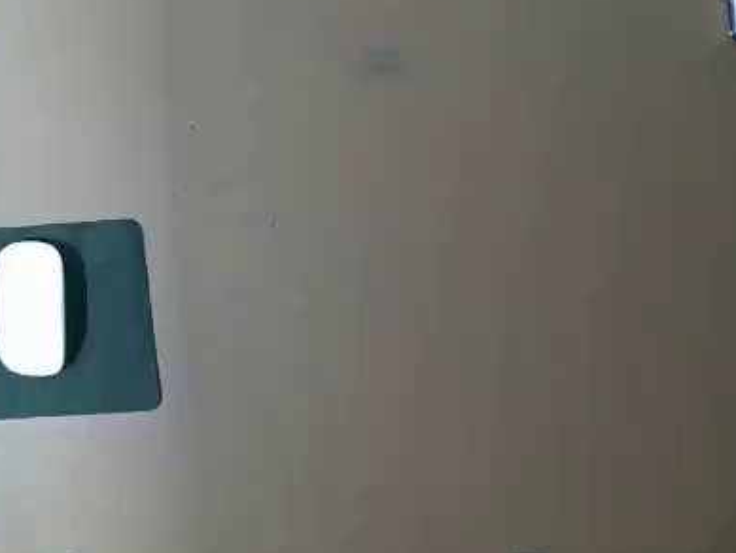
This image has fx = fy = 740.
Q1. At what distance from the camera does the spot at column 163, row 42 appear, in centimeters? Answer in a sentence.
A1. The z-distance from the camera to the spot at column 163, row 42 is 58.4 centimeters.

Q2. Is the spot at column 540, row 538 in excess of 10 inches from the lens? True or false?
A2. True

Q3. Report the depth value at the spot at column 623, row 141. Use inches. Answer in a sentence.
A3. Measured from the camera, the spot at column 623, row 141 is 23.5 inches away.

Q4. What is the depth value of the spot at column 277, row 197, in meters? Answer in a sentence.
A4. From the lens, the spot at column 277, row 197 is about 0.598 meters away.

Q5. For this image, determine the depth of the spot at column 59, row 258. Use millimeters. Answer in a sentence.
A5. The distance between the lens and the spot at column 59, row 258 is 584 millimeters.

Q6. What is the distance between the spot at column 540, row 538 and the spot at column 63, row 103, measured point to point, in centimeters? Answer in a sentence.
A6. The straight-line distance between the spot at column 540, row 538 and the spot at column 63, row 103 is 54.1 centimeters.

